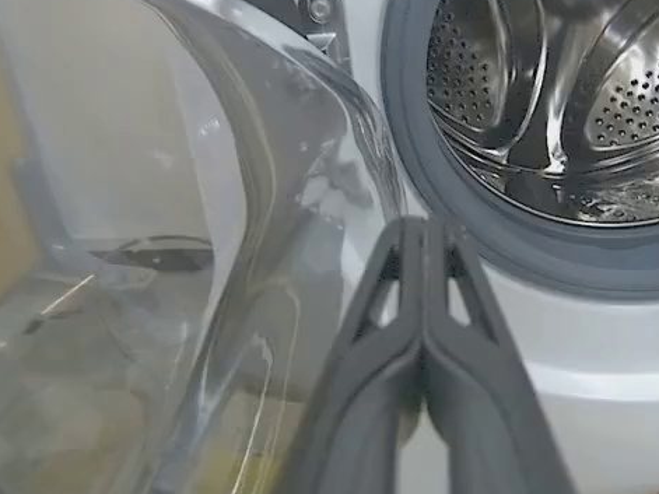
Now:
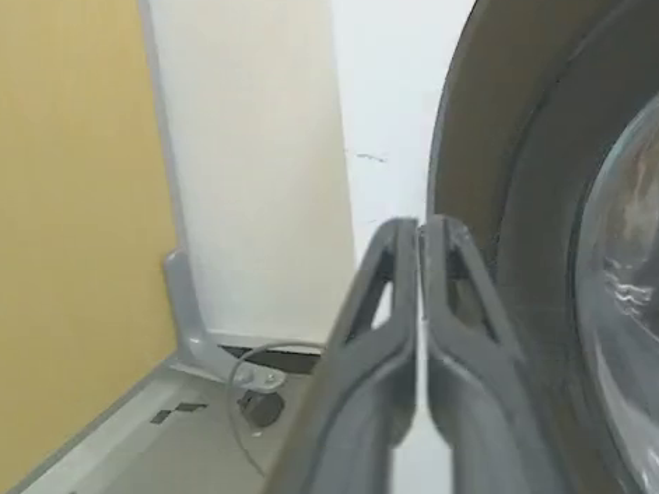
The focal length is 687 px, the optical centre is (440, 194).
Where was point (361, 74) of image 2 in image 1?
out of view
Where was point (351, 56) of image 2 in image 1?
out of view
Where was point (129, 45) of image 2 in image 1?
out of view
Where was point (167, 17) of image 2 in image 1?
out of view
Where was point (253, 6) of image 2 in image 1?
out of view
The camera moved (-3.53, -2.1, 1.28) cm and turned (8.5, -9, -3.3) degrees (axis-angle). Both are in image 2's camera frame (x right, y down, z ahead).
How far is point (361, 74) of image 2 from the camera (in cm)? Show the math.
In image 1: out of view, so can't triangulate
Depth ≈ 41.8 cm
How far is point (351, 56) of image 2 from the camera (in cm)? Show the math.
In image 1: out of view, so can't triangulate
Depth ≈ 41.5 cm
